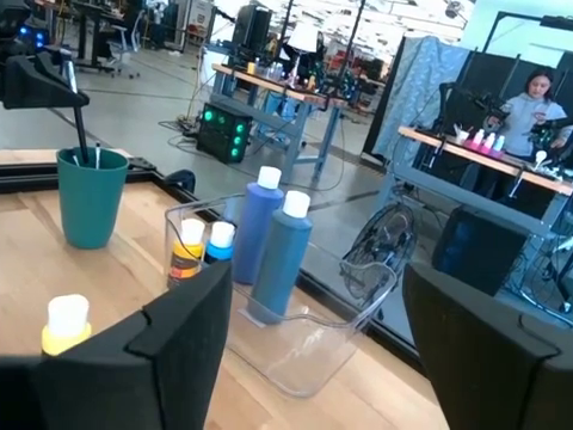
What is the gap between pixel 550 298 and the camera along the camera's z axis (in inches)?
108.39

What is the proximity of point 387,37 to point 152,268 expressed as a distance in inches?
179.21

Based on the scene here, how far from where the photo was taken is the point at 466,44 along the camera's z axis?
151.15 inches

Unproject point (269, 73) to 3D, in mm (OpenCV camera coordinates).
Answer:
(-165, -1337, 3646)

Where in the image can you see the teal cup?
(91, 190)

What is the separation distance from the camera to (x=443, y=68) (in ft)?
12.804

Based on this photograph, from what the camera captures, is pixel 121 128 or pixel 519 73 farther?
pixel 121 128

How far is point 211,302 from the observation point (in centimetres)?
8.5

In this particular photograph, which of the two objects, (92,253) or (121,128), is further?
(121,128)

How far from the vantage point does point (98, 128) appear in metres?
3.660

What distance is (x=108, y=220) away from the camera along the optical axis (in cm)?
52.2

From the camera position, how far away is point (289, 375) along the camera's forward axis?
0.416 m

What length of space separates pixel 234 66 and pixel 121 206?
3.424m

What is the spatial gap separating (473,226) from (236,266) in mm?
2508

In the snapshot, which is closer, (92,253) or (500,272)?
(92,253)

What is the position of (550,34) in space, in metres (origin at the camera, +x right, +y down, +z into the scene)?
(2.209, -1.511, 3.199)

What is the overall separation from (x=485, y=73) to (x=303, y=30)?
1.731m

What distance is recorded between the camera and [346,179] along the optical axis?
4263mm
